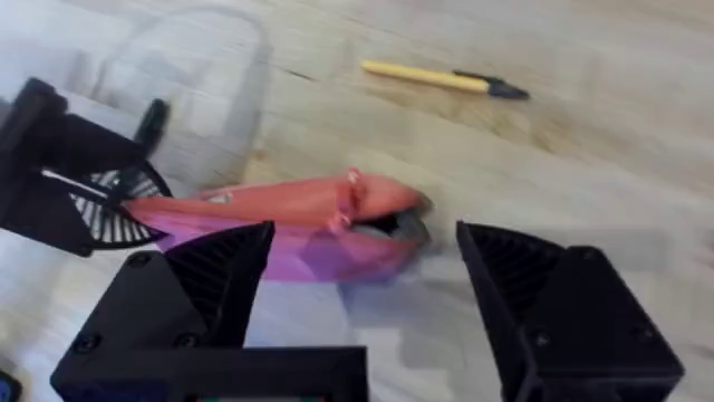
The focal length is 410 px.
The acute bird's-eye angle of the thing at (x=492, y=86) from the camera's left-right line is 16°.
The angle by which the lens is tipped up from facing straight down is 13°.
